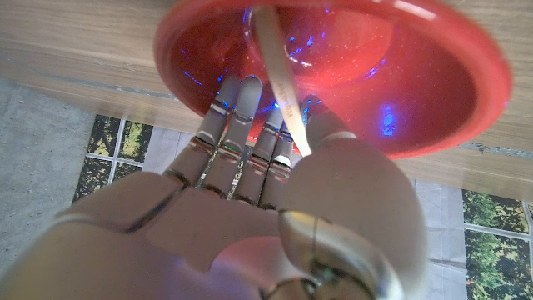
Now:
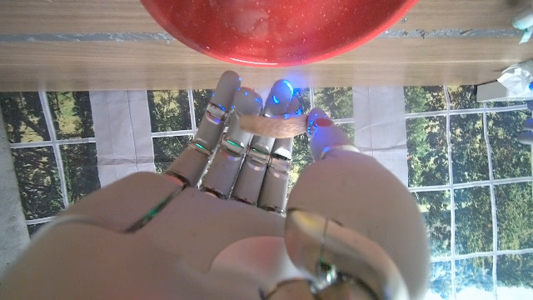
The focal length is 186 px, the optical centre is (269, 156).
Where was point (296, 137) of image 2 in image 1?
hidden
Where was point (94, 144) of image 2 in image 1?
[140, 168]
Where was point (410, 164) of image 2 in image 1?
[472, 294]
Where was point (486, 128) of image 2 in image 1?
out of view
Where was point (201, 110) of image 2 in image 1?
hidden
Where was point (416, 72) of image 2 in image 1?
[479, 180]
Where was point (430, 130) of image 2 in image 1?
[504, 254]
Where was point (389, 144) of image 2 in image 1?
[439, 256]
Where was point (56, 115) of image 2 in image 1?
[124, 138]
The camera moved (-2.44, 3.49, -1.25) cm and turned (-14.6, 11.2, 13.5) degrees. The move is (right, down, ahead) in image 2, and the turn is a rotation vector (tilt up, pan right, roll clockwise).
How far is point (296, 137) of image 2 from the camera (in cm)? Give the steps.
Same point in image 1: hidden, so can't triangulate
Estimated depth ≈ 52.3 cm
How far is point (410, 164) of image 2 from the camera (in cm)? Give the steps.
Same point in image 1: (472, 294)
Lens distortion: small, but non-square pixels can throw off triangulation
Estimated depth ≈ 53.9 cm
